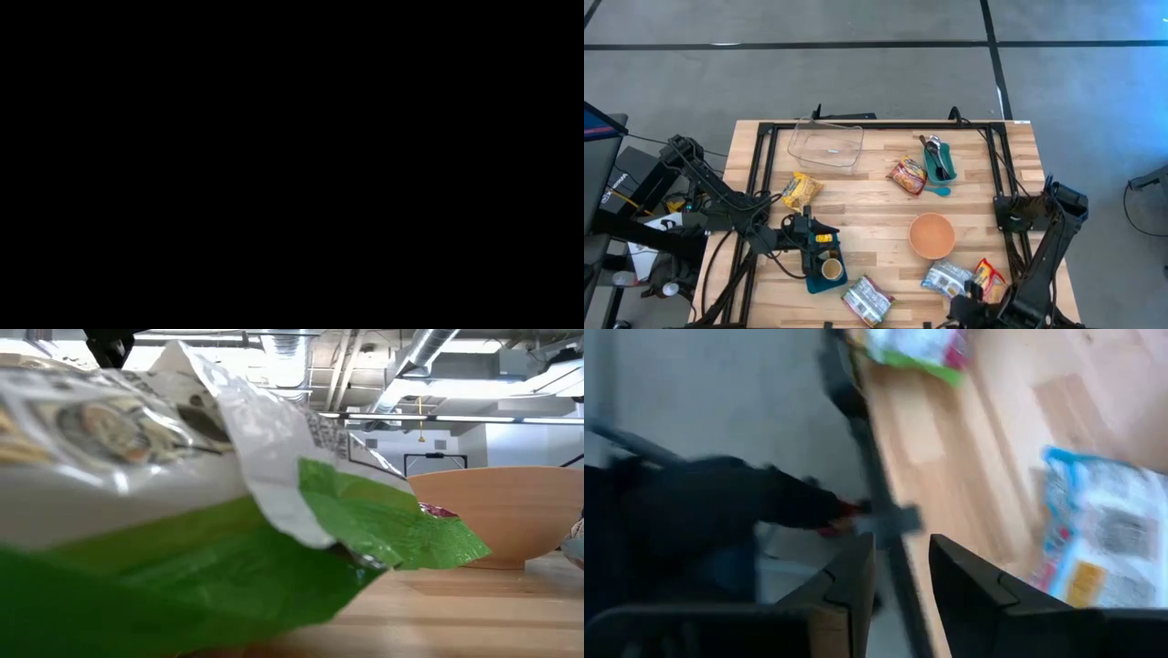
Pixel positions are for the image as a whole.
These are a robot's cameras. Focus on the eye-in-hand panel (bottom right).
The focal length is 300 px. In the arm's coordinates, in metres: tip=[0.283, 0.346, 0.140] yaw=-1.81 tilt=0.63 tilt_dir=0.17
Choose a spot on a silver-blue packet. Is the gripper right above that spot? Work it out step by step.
Silver-blue packet: pixel (1104, 539)
Going straight down, the gripper lands at: (938, 552)
Offset right in the image ≈ 0.102 m
Offset up in the image ≈ 0.006 m
Image right, in the arm's axes = (cos(yaw), sin(yaw)) = (cos(-1.81), sin(-1.81)) = (-0.237, -0.972)
Image up, in the arm's axes = (-sin(yaw), cos(yaw)) = (0.972, -0.237)
Move = offset right · image right + offset up · image up = 0.102 · (-0.237, -0.972) + 0.006 · (0.972, -0.237) = (-0.018, -0.101) m
Target = tip + move = (0.283, 0.346) + (-0.018, -0.101) = (0.265, 0.245) m
Length of the move = √((-0.018)² + (-0.101)²) = 0.103 m
Lined up (within 0.02 m)? 0.103 ≥ 0.02, so no
